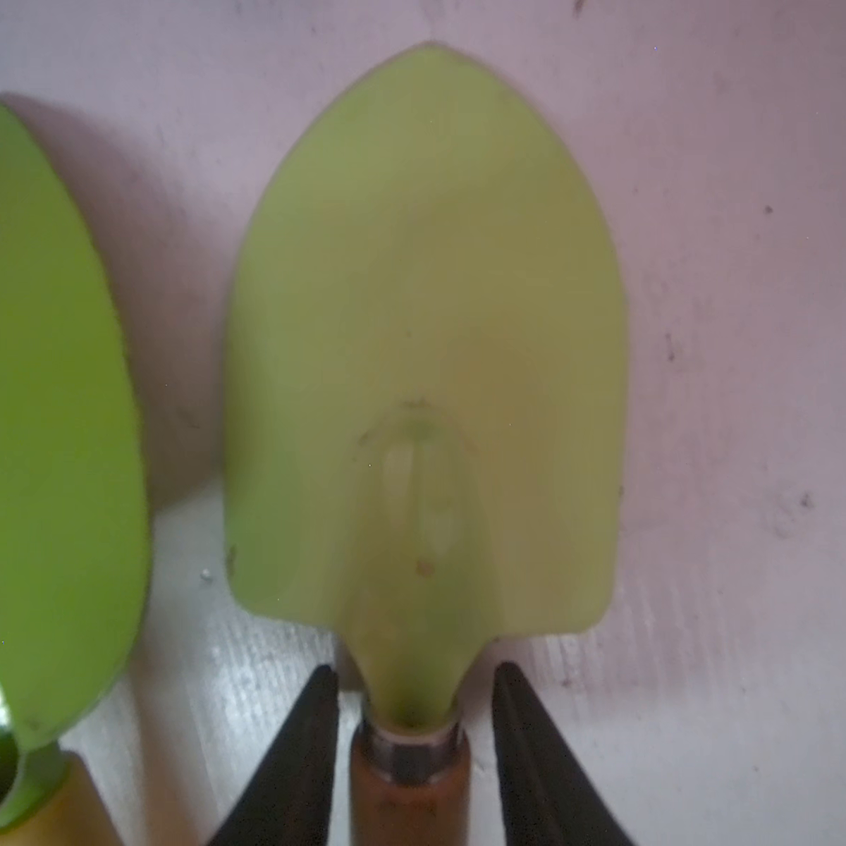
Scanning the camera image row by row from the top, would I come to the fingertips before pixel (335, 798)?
Yes.

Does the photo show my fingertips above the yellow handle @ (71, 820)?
Yes.

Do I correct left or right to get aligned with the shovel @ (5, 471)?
I'd say left.

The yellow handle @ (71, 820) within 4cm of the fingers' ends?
No.

